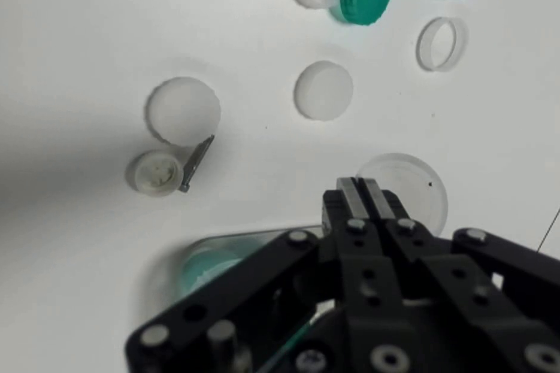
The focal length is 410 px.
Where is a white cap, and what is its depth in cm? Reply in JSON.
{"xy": [324, 81], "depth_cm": 26.9}
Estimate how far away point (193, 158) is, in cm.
25.2
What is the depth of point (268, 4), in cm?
23.9
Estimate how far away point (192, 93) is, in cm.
23.3
